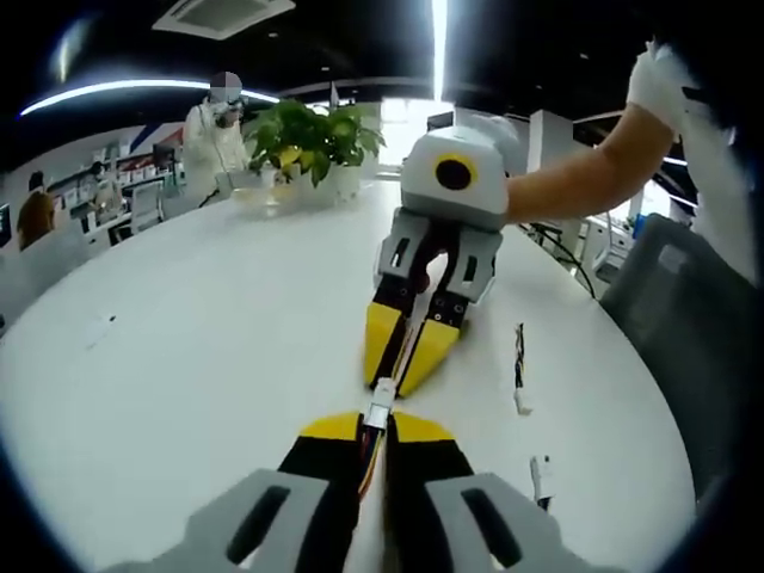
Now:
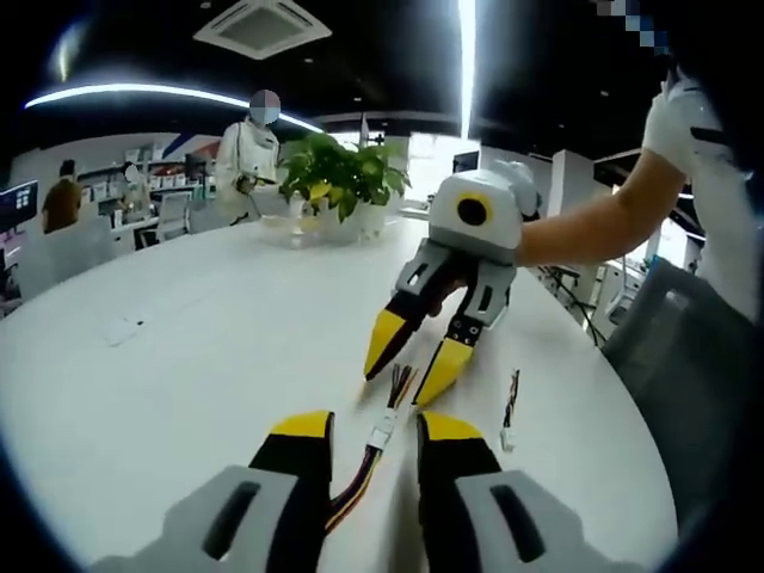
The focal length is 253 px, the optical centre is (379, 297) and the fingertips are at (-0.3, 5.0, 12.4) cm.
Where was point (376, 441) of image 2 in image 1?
[375, 419]
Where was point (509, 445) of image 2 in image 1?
[525, 408]
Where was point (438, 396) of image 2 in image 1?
[427, 377]
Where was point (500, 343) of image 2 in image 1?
[494, 304]
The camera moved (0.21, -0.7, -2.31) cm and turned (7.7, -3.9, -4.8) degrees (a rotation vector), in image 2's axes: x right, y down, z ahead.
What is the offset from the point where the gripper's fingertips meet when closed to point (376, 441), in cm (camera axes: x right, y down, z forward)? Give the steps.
In image 1: (375, 419)
Lens distortion: too large to triangulate
Depth by eye ≈ 13.4 cm
Right of the camera ≈ -0.2 cm
Down from the camera ≈ 8.6 cm
From the fingertips = (right, down, depth) - fingertips = (-0.2, 8.6, 13.4) - (-0.3, 5.0, 12.4) = (0.1, 3.6, 1.0) cm
If I closed now, would that point be between the fingertips? no
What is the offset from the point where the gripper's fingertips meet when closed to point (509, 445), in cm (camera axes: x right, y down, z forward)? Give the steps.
In image 1: (525, 408)
Lens distortion: too large to triangulate
Depth by eye ≈ 13.3 cm
Right of the camera ≈ 8.8 cm
Down from the camera ≈ 10.1 cm
From the fingertips = (right, down, depth) - fingertips = (8.8, 10.1, 13.3) - (-0.3, 5.0, 12.4) = (9.1, 5.1, 0.9) cm
If I closed now, would that point be between the fingertips? no
